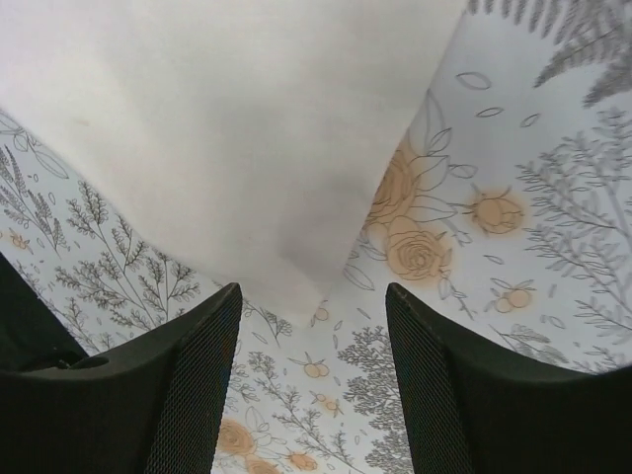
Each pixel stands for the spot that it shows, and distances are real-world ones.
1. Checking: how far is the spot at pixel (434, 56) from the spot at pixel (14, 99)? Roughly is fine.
approx 20cm
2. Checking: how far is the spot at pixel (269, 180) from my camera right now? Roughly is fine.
Depth: 18cm.
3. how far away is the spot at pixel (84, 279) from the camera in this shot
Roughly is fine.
24cm.
